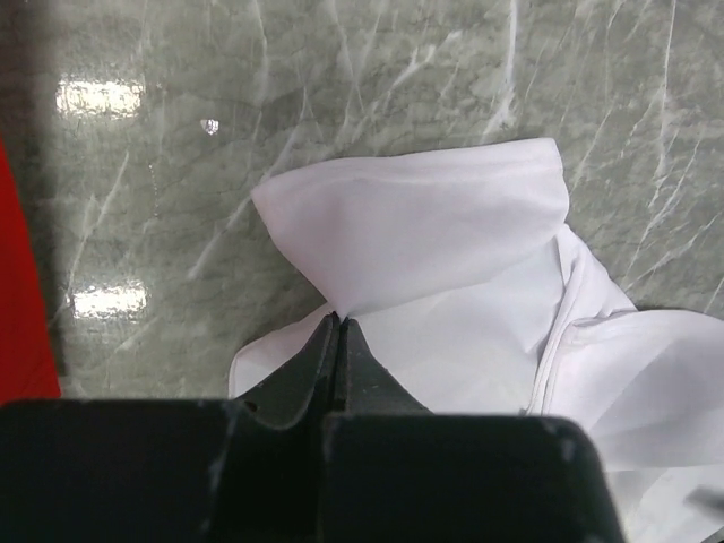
Guess how far pixel 345,41 is from the lens. Answer in centimetres. Roughly is fine. Don't use digits.
nineteen centimetres

Find the distance between pixel 362,281 and the camera. Answer in centimetres. Roughly is fine. Don't use digits.
twenty-one centimetres

Estimate how far from the lens pixel 628,326 is. Answer in centimetres. Roughly is fine. Don't use digits.
twenty-nine centimetres

which of pixel 684,163 and pixel 542,138 does the camera see from farther away
pixel 684,163

